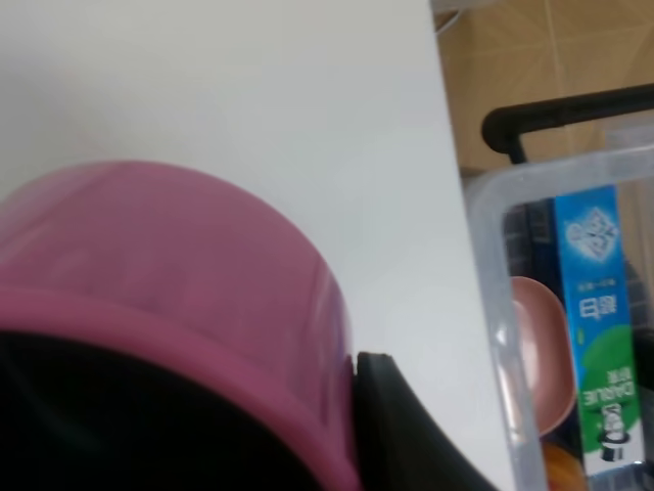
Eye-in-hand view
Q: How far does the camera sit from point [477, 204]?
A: 279 mm
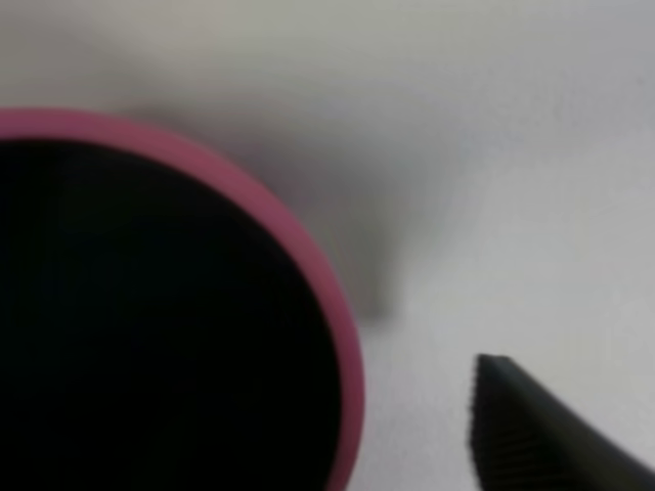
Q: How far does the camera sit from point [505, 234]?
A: 153 mm
